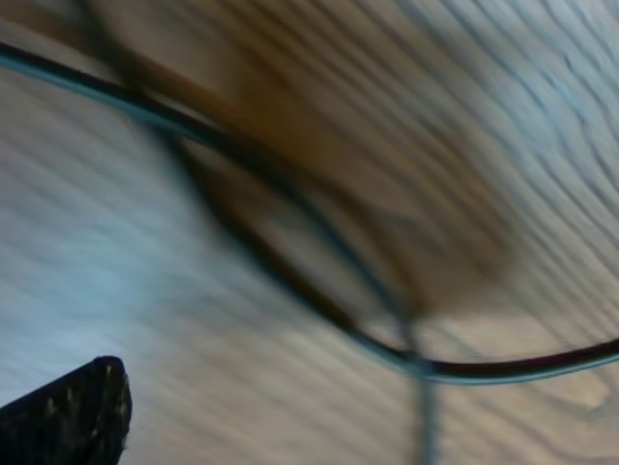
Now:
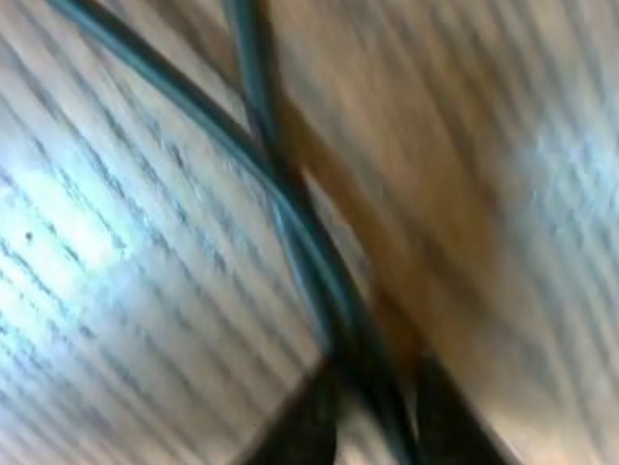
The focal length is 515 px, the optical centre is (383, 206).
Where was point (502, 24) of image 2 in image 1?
out of view
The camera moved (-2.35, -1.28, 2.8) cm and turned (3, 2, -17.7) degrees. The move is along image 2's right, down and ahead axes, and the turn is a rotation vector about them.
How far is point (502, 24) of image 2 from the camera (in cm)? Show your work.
Match in image 1: out of view, so can't triangulate
Depth by eye ≈ 7.2 cm
